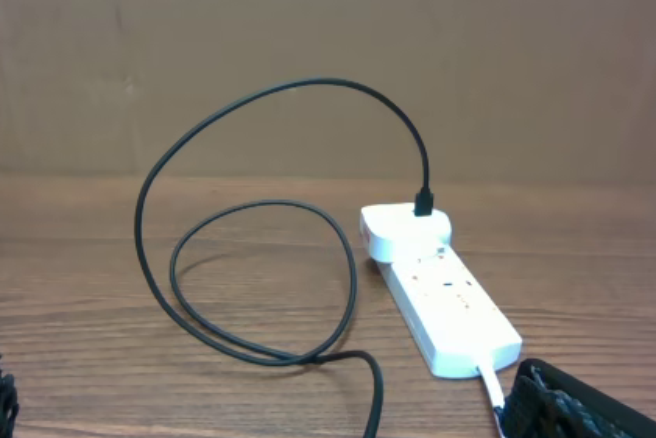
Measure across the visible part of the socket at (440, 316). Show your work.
Real span ~ 6.4 cm
Edge pixels: (410, 331), (487, 293)
Apparent span = sqrt((487 - 410)**2 + (331 - 293)**2) = 86 px
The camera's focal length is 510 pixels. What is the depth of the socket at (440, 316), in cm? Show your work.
Depth = focal length * real span / apparent span = 510 * 6.4 / 86 = 38.0 cm
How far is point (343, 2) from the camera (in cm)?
54.3
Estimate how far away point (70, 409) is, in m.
0.311
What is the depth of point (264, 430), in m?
0.298
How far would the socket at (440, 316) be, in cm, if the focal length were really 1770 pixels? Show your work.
Depth = focal length * real span / apparent span = 1770 * 6.4 / 86 = 131.7 cm
